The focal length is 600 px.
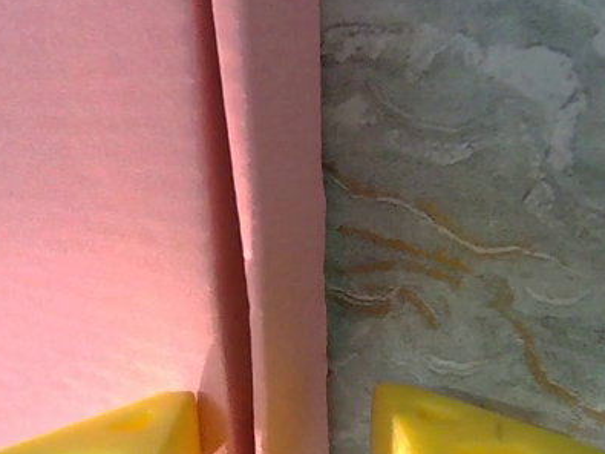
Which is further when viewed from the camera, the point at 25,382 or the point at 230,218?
the point at 25,382

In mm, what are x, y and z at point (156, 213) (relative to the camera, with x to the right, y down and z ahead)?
(-21, -2, 86)

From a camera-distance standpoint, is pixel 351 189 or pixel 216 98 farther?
pixel 351 189

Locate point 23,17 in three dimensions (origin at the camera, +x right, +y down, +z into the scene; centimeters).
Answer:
(-4.4, -3.3, 9.1)

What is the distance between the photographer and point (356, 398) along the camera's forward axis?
114 millimetres

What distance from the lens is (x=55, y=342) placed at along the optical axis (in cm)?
10.4

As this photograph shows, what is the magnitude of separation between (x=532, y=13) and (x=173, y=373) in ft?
0.237

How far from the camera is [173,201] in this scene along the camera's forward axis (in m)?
0.084

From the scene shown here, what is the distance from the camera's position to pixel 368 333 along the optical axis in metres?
0.109

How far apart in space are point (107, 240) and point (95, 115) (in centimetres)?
1.9

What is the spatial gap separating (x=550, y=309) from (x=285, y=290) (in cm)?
3.9

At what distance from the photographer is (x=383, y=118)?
9.5 cm

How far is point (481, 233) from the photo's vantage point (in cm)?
9.2

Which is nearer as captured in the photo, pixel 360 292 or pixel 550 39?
pixel 550 39

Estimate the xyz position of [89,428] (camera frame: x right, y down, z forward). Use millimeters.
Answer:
(-27, 26, 77)

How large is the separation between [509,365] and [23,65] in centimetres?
9.1

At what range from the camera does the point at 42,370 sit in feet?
0.353

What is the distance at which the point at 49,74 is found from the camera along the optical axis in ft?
0.298

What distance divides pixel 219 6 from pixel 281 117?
0.058ft

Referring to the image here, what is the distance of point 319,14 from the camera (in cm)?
9.2
